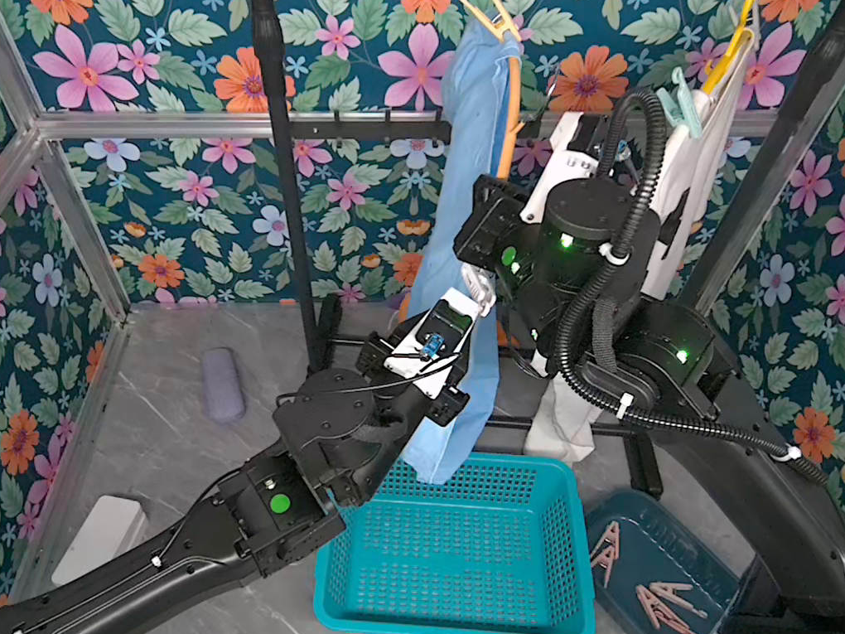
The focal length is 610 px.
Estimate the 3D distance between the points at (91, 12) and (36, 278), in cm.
41.2
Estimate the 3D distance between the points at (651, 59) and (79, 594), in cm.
97.4
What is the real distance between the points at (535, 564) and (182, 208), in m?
0.837
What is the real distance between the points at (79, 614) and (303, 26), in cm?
77.9
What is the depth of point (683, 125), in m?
0.571
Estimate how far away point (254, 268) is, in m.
1.193
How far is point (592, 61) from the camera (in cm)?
88.8
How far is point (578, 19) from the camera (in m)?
0.838
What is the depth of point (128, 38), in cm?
85.8
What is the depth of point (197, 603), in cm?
45.1
